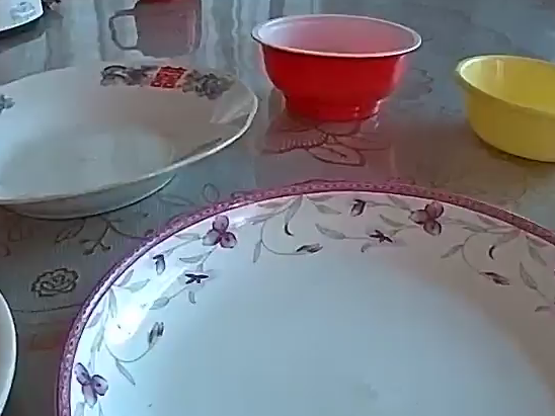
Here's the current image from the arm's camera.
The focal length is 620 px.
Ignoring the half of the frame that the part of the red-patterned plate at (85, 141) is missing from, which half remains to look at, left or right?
left
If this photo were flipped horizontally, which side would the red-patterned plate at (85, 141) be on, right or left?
right
